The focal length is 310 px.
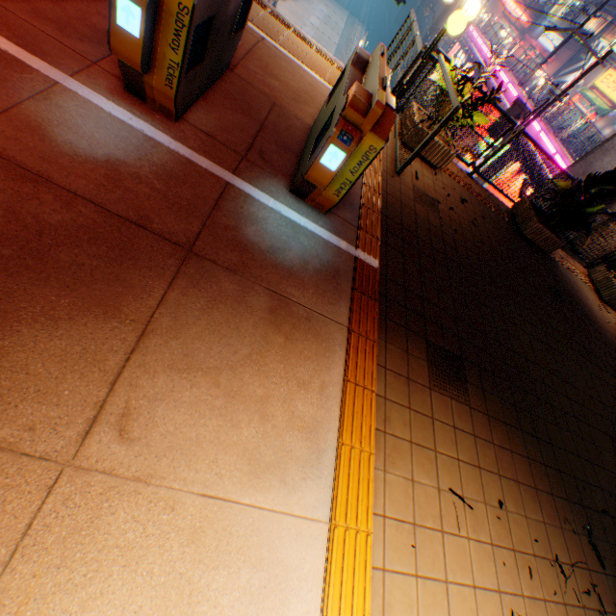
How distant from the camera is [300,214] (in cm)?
333

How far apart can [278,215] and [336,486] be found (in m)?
2.45

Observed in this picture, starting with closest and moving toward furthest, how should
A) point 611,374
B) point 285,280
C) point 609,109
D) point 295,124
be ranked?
point 285,280 < point 295,124 < point 611,374 < point 609,109

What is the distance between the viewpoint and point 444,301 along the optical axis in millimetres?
4016

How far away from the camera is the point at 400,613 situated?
6.36 feet

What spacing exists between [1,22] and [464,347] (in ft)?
17.6

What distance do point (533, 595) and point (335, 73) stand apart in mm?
7804

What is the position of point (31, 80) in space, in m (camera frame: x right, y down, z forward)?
(-2.15, -1.77, 2.39)

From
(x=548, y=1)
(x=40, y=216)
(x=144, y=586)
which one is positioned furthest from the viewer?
(x=548, y=1)

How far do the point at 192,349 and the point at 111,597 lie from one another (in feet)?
3.98

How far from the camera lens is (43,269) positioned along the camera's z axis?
1823 millimetres

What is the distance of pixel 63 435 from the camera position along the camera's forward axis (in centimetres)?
152

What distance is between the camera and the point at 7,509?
1.32 meters

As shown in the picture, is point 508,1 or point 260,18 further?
point 508,1

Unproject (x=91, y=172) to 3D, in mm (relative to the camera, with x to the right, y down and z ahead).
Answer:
(-1602, -1002, 2283)

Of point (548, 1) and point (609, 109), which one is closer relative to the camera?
point (609, 109)

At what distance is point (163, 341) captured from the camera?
6.49 feet

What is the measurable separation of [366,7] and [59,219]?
60.6 meters

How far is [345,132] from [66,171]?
2.12m

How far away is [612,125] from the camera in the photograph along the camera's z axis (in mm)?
23203

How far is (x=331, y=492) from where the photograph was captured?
6.81 feet

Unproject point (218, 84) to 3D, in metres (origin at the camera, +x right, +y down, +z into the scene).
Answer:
(-1.08, -2.69, 3.70)

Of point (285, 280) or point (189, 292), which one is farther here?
point (285, 280)
